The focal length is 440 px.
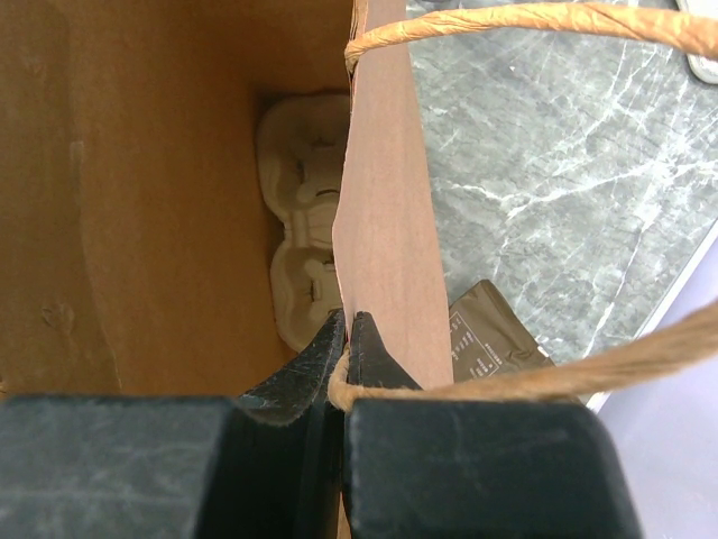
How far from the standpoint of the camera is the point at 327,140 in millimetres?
406

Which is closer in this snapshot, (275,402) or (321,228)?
(275,402)

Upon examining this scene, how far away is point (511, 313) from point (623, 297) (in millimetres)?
133

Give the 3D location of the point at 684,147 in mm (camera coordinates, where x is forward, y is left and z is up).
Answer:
(448, -326, 122)

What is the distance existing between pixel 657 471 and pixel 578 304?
0.163 metres

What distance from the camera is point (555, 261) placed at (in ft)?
1.441

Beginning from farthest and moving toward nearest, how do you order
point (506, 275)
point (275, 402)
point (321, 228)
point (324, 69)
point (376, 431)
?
1. point (506, 275)
2. point (321, 228)
3. point (324, 69)
4. point (275, 402)
5. point (376, 431)

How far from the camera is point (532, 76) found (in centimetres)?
42.9

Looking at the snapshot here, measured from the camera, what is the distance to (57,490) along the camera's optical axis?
3.0 centimetres

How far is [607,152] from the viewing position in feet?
1.443

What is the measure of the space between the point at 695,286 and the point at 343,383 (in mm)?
509

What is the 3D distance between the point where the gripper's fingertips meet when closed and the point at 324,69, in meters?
0.255

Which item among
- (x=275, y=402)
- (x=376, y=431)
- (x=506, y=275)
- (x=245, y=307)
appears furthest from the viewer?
(x=506, y=275)

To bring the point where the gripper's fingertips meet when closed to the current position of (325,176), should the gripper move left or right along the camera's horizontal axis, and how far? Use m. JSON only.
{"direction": "left", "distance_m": 0.033}

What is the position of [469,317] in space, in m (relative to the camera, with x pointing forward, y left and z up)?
(0.410, -0.095, -0.047)

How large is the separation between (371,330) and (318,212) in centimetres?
29.1

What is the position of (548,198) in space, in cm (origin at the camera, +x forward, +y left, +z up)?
(43.6, -17.9, 6.8)

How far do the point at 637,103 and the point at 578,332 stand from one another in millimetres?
239

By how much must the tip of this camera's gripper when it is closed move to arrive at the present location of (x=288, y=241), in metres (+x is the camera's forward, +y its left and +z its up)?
(0.243, 0.064, 0.041)

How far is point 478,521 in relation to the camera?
29 mm

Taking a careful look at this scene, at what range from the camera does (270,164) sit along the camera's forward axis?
39.0 cm

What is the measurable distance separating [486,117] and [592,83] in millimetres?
116

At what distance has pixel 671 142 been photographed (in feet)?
1.463

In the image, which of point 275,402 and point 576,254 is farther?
point 576,254

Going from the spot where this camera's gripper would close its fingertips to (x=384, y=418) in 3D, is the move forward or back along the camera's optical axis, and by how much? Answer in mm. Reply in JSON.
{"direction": "back", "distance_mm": 116}

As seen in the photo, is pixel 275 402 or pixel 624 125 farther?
pixel 624 125

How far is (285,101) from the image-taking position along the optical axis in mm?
390
